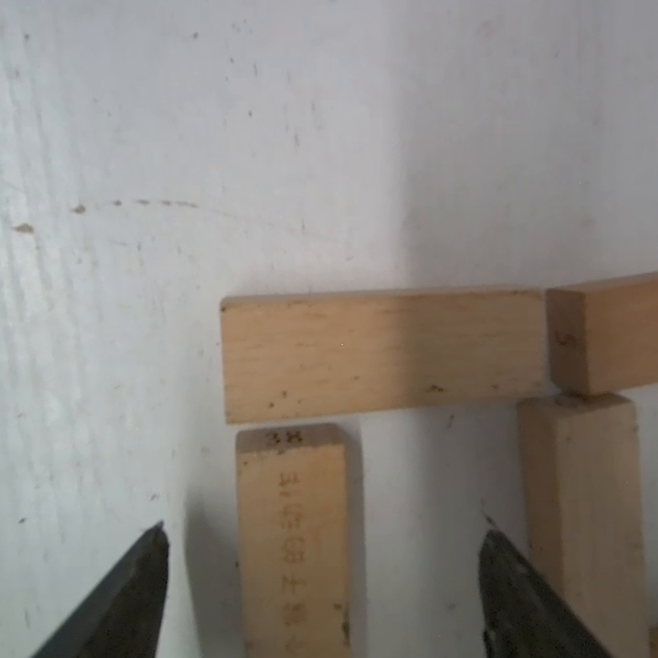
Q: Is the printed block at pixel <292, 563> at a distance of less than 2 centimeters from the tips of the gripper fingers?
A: yes
